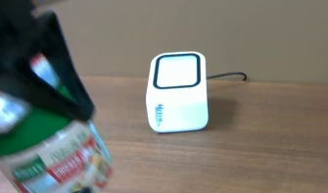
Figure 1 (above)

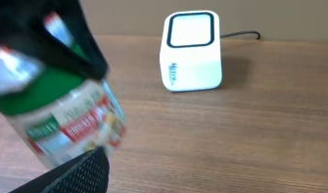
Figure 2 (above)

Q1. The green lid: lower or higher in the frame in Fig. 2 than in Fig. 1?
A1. higher

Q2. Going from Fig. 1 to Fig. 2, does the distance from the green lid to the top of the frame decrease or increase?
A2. decrease

